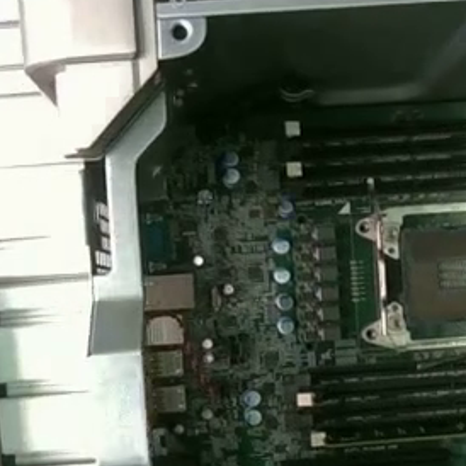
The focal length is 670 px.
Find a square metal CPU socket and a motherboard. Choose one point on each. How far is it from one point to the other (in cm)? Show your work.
Square metal CPU socket: at (454, 267), depth ≈ 35.2 cm
Motherboard: at (432, 318), depth ≈ 35.3 cm
Difference across the image ≈ 2.9 cm
Depth difference = 35.3 - 35.2 = 0.1 cm
Distance = √(difference across the image² + depth difference²) = √(2.9² + 0.1²) = 2.9 cm
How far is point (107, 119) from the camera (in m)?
0.204
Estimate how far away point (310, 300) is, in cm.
35.3
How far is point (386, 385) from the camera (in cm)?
35.2
